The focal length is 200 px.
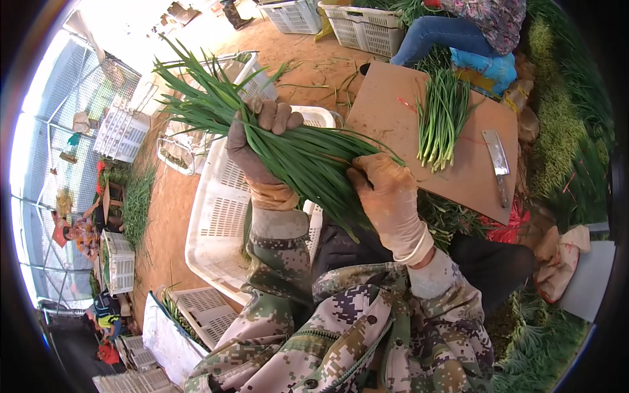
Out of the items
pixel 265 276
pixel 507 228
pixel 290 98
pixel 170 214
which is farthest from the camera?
pixel 170 214

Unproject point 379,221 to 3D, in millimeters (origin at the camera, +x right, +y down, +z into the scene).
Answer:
(78, 32, 241)

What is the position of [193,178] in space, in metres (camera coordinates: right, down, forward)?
(-0.860, -0.117, 1.208)

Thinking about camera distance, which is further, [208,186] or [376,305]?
[208,186]

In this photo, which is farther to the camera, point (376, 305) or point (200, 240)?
point (200, 240)

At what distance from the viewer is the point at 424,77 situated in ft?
1.79

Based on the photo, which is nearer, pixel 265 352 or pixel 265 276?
pixel 265 352

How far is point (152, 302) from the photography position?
0.67 m

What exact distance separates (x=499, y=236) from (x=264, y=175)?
3.116 feet

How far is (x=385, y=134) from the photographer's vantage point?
557 millimetres

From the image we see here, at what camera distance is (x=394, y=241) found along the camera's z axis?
0.781ft

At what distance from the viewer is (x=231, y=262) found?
843 mm

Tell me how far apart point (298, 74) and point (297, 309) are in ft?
4.06

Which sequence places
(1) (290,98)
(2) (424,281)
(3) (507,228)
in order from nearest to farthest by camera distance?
(2) (424,281) → (3) (507,228) → (1) (290,98)

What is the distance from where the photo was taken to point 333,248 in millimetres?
498

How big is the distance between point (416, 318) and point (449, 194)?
351 mm

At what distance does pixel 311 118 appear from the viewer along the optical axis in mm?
625

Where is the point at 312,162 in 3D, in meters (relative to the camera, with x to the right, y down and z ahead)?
(-0.005, -0.043, 0.257)

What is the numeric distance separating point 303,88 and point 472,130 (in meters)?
0.91

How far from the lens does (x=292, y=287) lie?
32.1 centimetres

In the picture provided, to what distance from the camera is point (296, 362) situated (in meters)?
0.16

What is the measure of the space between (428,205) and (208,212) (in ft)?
2.74

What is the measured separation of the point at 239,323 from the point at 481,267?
64.6 centimetres
